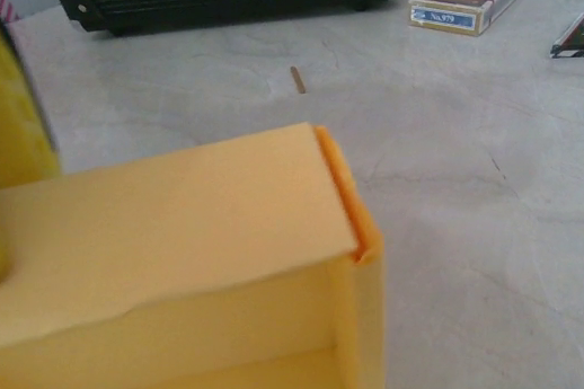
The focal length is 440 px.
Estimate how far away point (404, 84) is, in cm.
29.6
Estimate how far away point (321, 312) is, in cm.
15.3
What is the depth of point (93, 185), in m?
0.096
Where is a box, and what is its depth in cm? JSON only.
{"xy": [452, 8], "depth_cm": 32.6}
